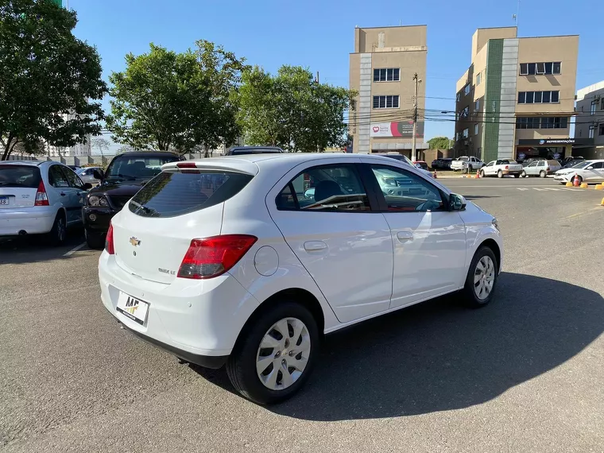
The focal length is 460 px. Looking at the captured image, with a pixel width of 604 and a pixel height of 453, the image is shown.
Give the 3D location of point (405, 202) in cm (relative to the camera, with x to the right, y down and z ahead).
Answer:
(97, -23, 425)

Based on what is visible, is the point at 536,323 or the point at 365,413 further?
the point at 536,323

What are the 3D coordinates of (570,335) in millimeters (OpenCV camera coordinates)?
(2542, 1036, 4316)

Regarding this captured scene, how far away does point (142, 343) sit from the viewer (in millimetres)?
4109

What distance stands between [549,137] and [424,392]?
188 feet

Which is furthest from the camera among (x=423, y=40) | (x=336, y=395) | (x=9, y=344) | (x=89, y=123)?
(x=423, y=40)

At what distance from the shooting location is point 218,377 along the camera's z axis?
11.6 ft

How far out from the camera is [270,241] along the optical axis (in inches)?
118

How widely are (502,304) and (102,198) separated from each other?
249 inches

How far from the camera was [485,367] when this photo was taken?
12.1 ft

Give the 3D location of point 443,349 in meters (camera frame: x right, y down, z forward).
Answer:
(1.25, 1.08, 4.02)

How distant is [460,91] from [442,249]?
7273 centimetres

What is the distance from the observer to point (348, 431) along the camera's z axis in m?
2.84

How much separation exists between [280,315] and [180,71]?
20.5m

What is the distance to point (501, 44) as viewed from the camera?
50.5 meters

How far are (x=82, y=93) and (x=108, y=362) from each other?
12856mm

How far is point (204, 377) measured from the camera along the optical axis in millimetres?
3539

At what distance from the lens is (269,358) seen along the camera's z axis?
3.08m

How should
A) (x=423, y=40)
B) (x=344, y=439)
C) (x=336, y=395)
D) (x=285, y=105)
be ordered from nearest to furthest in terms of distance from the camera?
(x=344, y=439), (x=336, y=395), (x=285, y=105), (x=423, y=40)

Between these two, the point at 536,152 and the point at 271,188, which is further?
the point at 536,152

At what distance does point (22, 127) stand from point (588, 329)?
14.4 meters

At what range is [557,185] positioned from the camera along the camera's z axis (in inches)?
1069
